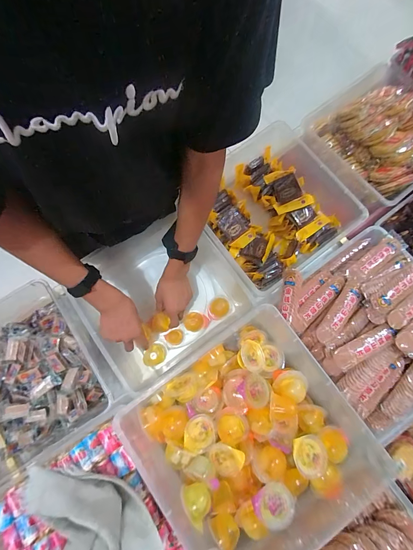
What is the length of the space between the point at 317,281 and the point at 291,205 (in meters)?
0.198

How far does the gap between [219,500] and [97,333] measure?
35.0 centimetres

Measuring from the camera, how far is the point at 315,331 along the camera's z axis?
48.2 centimetres

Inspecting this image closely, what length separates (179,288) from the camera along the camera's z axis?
1.781 feet

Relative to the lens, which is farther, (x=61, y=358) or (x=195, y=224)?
(x=61, y=358)

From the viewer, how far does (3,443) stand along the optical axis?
55.1cm

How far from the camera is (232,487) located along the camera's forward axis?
1.446 ft

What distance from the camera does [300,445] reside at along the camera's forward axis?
41.2 cm

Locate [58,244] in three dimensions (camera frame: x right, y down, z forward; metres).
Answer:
(-0.221, -0.046, 0.398)

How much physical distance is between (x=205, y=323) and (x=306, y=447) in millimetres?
318

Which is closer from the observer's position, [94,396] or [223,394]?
[223,394]

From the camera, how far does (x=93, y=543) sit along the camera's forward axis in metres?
0.378

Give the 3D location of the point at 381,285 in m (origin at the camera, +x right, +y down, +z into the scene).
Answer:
(0.317, 0.019, 0.483)

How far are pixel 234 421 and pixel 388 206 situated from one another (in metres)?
0.562

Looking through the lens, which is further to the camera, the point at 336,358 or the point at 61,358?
the point at 61,358

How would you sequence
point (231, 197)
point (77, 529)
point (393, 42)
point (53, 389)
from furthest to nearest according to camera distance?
point (393, 42) > point (231, 197) > point (53, 389) > point (77, 529)

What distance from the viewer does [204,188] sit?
0.422m

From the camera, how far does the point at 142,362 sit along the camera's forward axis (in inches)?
24.03

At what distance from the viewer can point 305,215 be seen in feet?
2.024

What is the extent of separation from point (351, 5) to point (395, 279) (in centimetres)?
209.3

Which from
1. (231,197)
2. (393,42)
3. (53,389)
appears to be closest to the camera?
(53,389)

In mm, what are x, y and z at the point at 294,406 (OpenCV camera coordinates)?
(144, 215, 436)

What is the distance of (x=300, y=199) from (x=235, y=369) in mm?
400
